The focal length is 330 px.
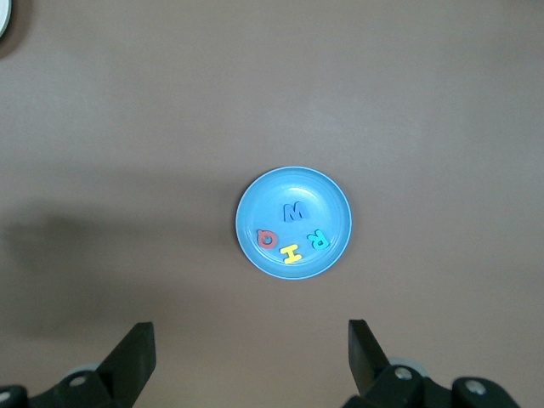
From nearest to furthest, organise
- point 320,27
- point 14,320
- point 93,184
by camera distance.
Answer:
1. point 320,27
2. point 93,184
3. point 14,320

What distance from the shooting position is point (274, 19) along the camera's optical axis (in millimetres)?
532

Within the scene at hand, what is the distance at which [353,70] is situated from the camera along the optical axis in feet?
1.786

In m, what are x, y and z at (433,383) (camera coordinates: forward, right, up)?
(0.107, 0.052, -0.058)

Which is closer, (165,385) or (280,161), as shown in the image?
(280,161)

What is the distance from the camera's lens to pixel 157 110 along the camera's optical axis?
0.554 metres

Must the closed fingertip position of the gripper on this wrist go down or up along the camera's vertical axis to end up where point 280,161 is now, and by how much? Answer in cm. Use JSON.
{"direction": "up", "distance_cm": 13.5}

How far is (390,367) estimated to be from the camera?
0.354ft

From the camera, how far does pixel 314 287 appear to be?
60.1 cm

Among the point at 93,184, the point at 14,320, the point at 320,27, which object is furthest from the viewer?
the point at 14,320

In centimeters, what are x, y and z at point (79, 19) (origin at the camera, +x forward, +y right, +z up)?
(53.3, -31.8, 30.5)

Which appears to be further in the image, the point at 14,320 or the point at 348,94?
the point at 14,320

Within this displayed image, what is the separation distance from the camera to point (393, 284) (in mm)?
600

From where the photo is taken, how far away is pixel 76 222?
1.910ft

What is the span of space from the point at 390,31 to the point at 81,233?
636mm

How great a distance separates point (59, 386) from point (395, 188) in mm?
555

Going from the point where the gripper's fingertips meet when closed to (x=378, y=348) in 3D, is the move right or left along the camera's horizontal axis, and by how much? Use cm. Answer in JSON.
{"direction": "right", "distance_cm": 5.0}

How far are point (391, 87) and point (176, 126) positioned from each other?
368 millimetres

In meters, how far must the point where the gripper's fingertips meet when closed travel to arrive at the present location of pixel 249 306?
0.462

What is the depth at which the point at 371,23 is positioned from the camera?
1.748ft

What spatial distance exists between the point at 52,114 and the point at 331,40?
48.7 centimetres

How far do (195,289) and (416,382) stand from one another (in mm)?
545

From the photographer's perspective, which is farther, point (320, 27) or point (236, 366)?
point (236, 366)

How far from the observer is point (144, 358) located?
13.6 cm

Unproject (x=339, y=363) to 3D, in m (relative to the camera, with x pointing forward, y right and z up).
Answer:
(0.625, 0.126, -0.302)

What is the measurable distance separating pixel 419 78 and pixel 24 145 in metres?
0.684

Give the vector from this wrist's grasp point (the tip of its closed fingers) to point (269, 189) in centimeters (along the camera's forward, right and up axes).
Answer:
(40.3, 0.4, 8.6)
